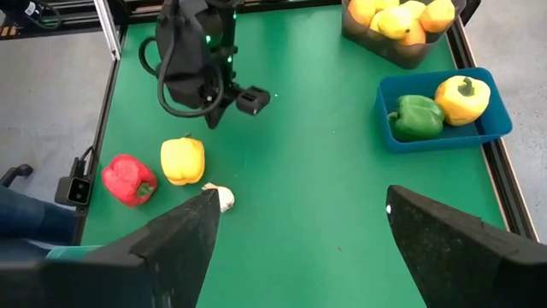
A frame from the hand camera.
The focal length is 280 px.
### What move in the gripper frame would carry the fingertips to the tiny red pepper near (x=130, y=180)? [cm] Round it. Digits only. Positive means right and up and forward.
(-24, -15, 31)

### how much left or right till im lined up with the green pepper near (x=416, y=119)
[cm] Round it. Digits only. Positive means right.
22

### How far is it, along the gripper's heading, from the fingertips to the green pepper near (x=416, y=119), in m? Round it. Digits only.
0.33

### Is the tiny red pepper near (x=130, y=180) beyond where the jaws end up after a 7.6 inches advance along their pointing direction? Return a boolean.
True

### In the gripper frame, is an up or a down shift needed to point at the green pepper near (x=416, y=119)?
down

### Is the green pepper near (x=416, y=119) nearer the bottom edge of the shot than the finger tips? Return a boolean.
False

